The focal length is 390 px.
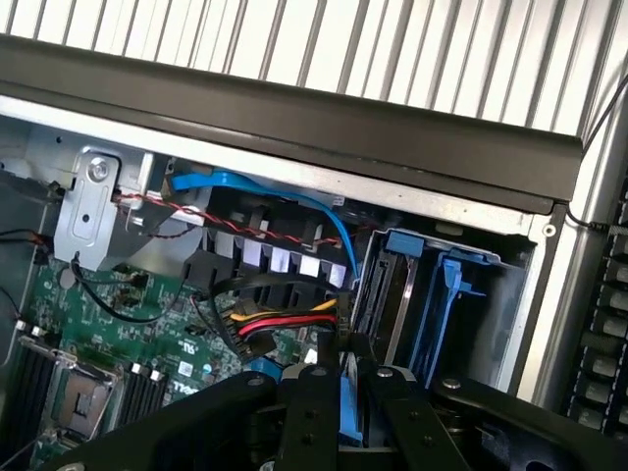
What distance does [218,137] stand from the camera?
0.19 metres

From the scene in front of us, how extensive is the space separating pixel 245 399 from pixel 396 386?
1.52 inches

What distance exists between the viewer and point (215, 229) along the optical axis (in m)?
0.26

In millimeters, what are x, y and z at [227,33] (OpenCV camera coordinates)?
(-87, -207, 386)

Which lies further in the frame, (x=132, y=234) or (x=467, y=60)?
(x=467, y=60)

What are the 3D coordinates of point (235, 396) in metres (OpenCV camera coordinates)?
(-0.019, 0.038, 0.093)

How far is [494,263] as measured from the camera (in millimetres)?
198

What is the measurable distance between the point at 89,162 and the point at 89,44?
211 mm

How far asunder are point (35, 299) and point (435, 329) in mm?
402

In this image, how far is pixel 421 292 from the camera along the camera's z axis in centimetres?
21.8

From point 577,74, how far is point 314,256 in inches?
10.79

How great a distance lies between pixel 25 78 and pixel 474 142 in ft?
0.81

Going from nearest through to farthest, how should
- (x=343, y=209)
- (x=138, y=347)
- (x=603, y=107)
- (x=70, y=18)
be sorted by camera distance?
(x=343, y=209)
(x=603, y=107)
(x=138, y=347)
(x=70, y=18)

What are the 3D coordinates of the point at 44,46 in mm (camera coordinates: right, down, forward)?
(-156, -112, 221)

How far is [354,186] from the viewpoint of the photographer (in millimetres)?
175

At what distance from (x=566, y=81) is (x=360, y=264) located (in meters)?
0.25

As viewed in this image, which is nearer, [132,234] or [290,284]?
[290,284]

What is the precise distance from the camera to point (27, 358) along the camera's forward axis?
39.1cm

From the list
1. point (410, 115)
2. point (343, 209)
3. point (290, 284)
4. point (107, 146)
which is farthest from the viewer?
point (107, 146)

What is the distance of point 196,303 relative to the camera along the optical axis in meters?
0.36

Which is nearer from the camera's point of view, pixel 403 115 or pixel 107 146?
pixel 403 115

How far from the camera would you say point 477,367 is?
0.21 meters

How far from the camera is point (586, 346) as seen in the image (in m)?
0.28
